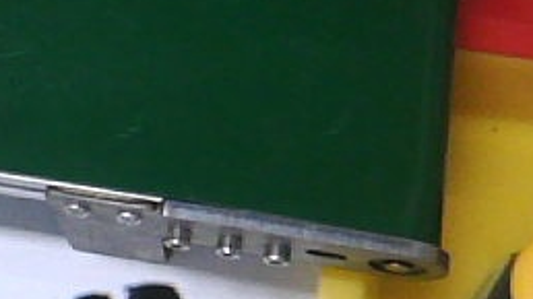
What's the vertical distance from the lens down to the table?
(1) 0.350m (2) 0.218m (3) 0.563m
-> 1
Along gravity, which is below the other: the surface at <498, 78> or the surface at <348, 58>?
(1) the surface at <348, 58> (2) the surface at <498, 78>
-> 2
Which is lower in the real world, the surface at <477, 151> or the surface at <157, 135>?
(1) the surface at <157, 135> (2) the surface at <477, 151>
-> 2
